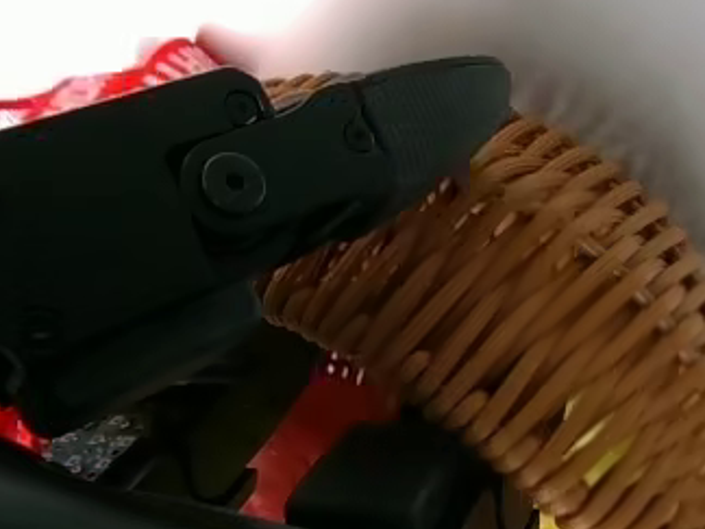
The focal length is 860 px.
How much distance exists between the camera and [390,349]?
0.132 metres

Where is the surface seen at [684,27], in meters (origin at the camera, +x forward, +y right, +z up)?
(0.173, 0.067, 0.048)

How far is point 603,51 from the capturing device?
18.9cm

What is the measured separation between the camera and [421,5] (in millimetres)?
214

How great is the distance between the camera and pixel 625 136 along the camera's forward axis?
201 mm

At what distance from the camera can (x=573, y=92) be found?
0.202 meters

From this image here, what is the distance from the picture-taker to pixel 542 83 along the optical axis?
0.675 ft

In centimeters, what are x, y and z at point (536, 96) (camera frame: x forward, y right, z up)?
(20.9, 4.5, 4.1)

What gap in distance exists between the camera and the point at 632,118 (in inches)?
7.71

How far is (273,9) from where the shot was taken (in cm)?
25.1

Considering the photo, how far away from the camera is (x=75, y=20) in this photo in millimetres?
330
